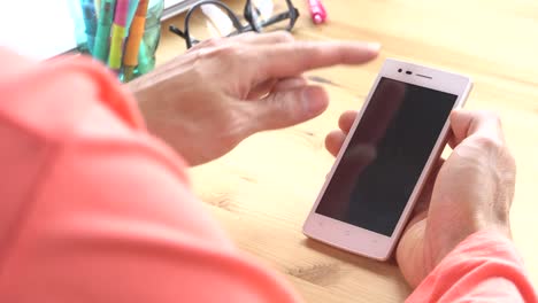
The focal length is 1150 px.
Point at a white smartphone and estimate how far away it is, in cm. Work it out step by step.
Location: (386, 158)
Edge pixels: (338, 246), (435, 69)
Apparent size = sqrt((435 - 338)^2 + (246 - 69)^2) = 202 px
Real size ≈ 13.2 cm
Distance = focal length * real size / apparent size = 1150 * 13.2 / 202 = 75.1 cm
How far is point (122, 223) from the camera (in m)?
0.409
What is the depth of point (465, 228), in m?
0.728
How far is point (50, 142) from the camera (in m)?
0.400
